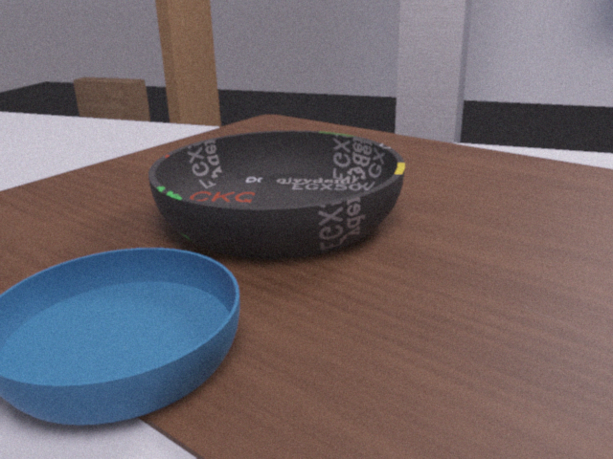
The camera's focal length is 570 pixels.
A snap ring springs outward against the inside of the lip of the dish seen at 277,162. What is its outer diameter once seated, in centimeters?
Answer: 12.9 centimetres
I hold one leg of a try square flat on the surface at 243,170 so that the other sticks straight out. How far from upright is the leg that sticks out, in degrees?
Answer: 56°
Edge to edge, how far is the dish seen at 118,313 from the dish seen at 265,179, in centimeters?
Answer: 2.3 centimetres
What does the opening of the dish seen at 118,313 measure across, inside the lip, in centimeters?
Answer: 8.6 centimetres
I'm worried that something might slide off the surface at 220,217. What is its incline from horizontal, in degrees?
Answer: 87°
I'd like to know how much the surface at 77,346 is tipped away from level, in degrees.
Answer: 0°
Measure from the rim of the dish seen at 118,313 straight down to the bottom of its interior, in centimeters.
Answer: 1.4 centimetres
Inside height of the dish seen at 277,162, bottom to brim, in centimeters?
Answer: 2.6 centimetres
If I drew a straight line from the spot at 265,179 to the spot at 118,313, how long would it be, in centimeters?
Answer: 16.1 centimetres
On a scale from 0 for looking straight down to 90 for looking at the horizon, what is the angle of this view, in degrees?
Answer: 66°
